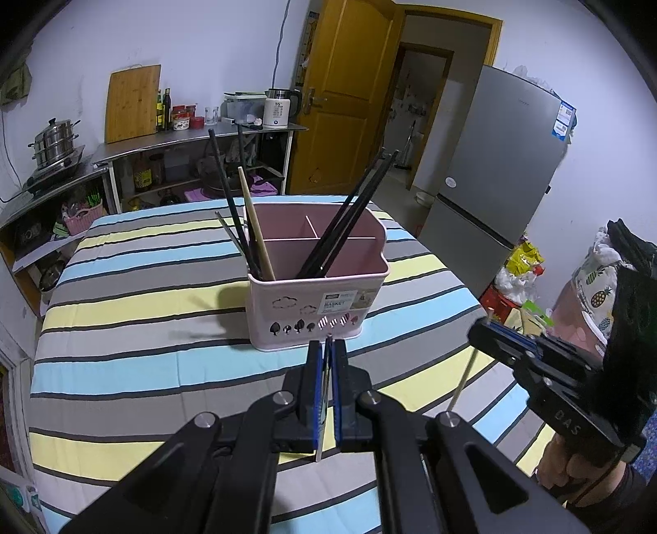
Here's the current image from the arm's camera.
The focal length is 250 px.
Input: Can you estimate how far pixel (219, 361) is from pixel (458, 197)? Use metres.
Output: about 1.236 m
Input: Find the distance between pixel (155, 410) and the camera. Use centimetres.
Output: about 19.7 cm
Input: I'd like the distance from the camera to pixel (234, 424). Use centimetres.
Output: about 6.9 cm
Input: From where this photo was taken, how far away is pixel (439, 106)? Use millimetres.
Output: about 2193 mm
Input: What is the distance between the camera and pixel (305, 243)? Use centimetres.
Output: about 25.7 cm
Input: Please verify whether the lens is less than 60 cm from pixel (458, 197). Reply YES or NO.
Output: NO
